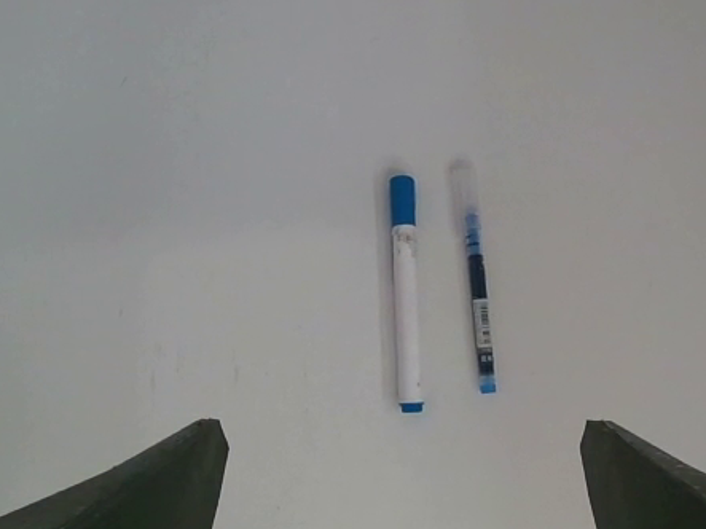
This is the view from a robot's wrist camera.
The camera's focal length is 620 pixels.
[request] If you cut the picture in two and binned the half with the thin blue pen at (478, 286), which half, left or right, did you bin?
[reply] right
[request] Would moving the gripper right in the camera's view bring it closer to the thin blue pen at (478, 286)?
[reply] yes
